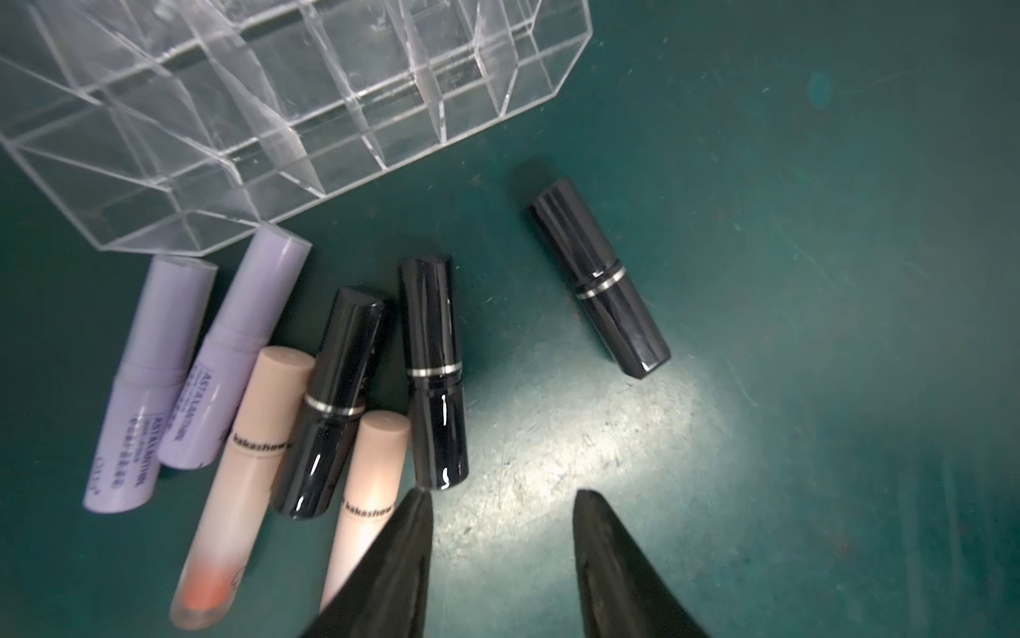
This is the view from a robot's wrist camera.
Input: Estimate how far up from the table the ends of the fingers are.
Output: around 5.2 cm
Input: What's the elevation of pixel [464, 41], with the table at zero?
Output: around 0.0 cm
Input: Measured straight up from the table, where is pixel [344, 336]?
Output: around 1.5 cm
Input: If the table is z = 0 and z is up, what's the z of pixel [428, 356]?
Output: around 1.5 cm
